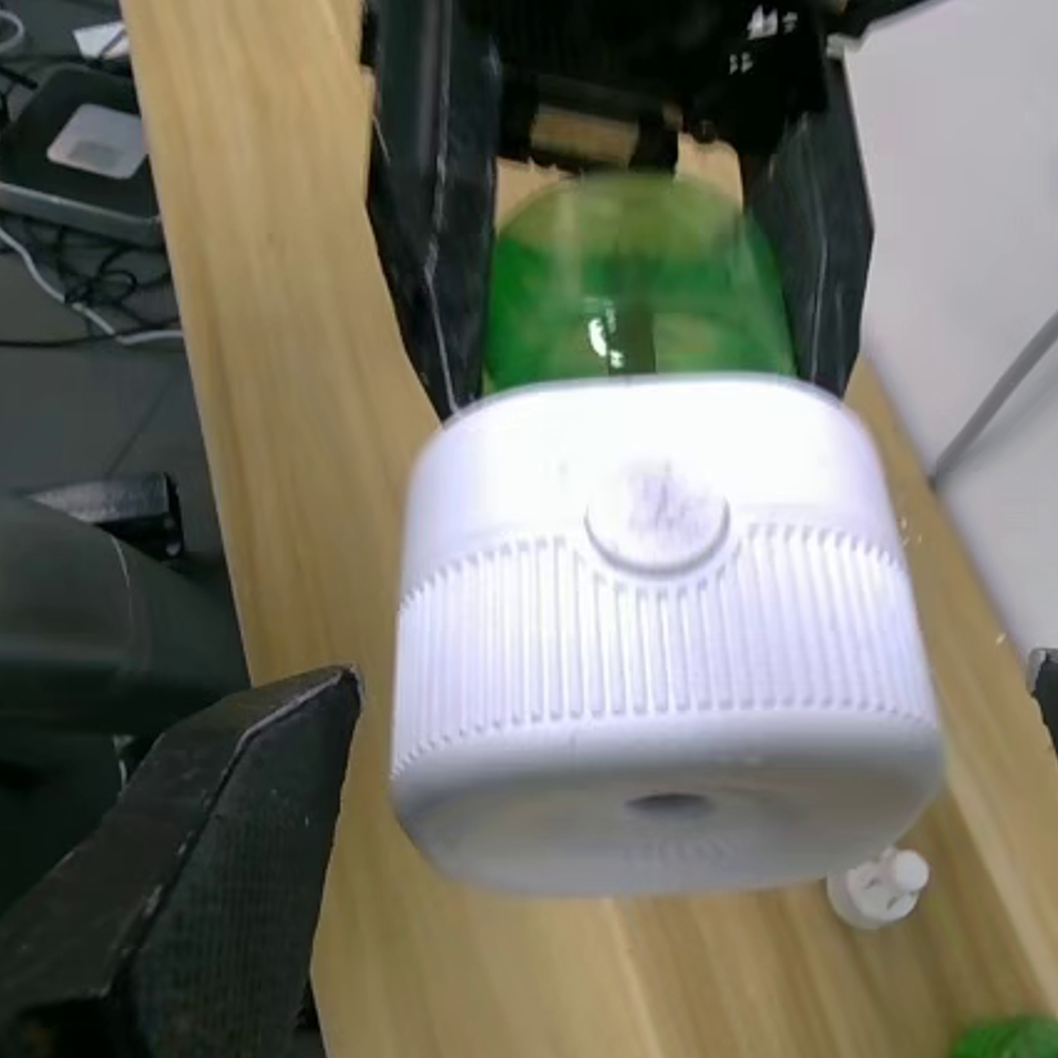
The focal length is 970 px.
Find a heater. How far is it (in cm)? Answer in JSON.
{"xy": [659, 644], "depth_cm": 8.4}
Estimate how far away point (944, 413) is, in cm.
44.0
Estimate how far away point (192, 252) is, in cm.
40.3
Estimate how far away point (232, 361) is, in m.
0.385
